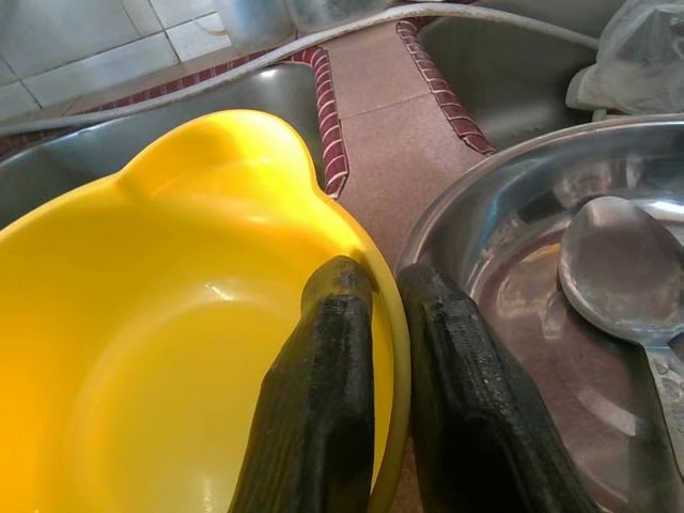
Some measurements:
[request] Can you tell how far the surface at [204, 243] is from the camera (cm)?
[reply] ~14.5 cm
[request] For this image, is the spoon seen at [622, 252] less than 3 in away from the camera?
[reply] Nope
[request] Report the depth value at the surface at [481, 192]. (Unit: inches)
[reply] ~6.0 in
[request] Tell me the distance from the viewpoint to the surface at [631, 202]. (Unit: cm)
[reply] ~15.4 cm
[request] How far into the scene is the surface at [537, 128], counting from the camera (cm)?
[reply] ~46.8 cm
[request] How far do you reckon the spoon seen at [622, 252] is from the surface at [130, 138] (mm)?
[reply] ~473 mm
